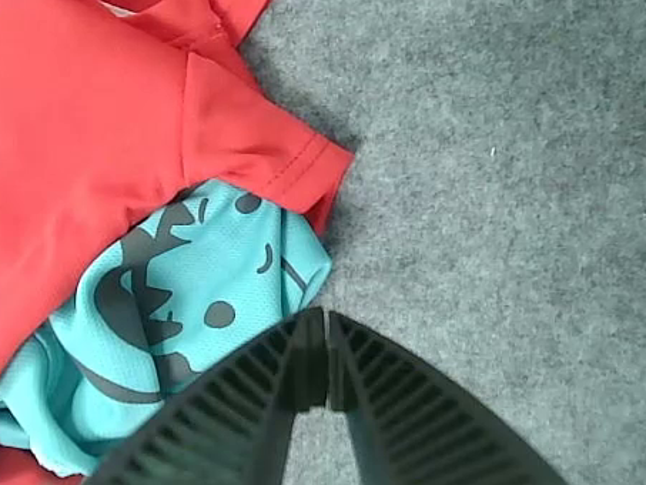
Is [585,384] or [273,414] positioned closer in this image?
[273,414]

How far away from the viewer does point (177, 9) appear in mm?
231

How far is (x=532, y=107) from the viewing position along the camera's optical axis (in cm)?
23.7

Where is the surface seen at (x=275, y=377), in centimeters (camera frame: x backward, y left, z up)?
(-11.0, 0.8, -2.3)

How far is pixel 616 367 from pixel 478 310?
5.8 cm

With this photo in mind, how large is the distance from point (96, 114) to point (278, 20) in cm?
7.7

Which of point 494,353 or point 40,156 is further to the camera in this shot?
point 494,353

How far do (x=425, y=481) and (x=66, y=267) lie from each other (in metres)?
0.158

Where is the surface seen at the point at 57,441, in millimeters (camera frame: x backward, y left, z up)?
(-205, 80, -60)

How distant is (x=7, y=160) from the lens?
0.218m

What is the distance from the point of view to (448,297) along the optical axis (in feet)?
0.832

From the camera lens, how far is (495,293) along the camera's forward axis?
0.823ft

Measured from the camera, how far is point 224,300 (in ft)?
0.727

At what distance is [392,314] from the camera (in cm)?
25.8

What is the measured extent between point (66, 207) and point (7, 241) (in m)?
0.021

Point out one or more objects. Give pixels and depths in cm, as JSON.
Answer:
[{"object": "red shirt", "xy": [52, 157], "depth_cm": 21.7}, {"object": "teal shirt", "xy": [181, 314], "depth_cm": 22.5}]

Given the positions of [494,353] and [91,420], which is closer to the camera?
[91,420]

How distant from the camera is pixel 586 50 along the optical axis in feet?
0.759
